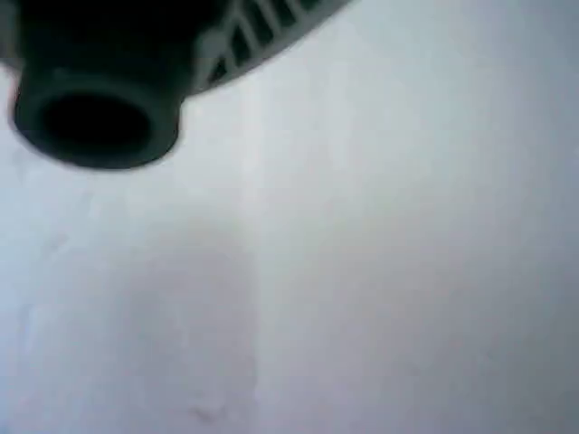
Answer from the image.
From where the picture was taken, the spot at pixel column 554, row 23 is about 16.5 cm away.
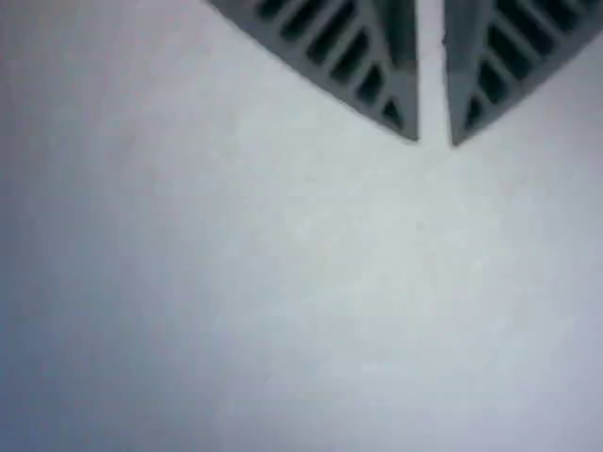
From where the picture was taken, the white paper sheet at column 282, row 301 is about 18.9 cm away.
